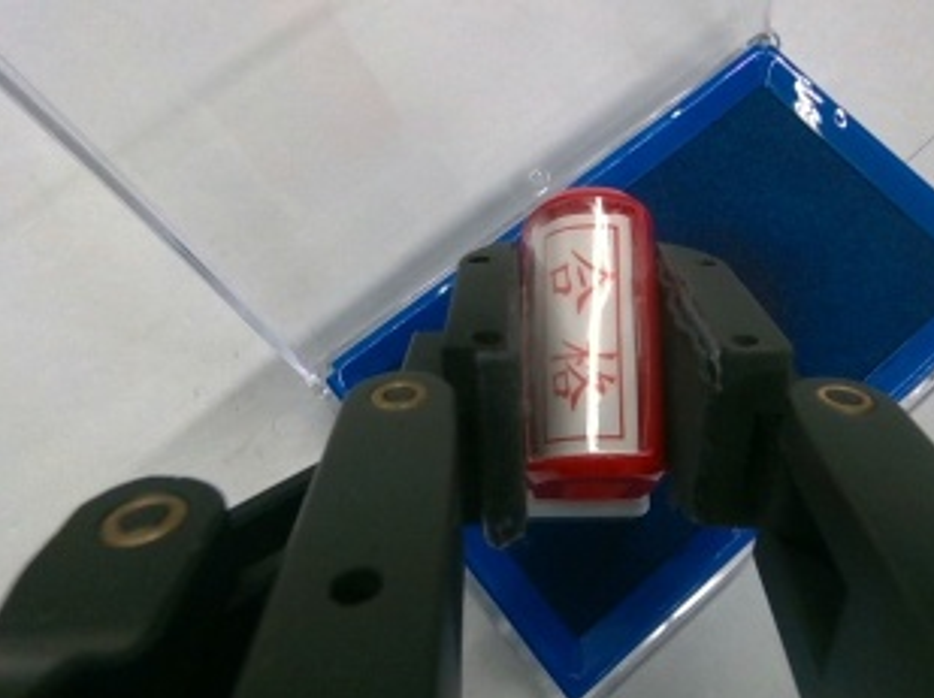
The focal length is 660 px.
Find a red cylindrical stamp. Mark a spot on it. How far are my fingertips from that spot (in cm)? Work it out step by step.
Where the fingertips would meet: at (570, 334), depth ~ 10.8 cm
Red cylindrical stamp: at (590, 339), depth ~ 10.0 cm
Forward = object depth - fingertip depth = 10.0 - 10.8 = -0.8 cm
Right of the fingertips ~ 0.3 cm
Down from the fingertips ~ 0.1 cm
Total distance = sqrt(forward**2 + right**2 + down**2) = sqrt((-0.8)**2 + 0.3**2 + 0.1**2) = 0.9 cm
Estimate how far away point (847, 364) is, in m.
0.139
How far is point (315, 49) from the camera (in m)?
0.182
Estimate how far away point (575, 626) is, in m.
0.125
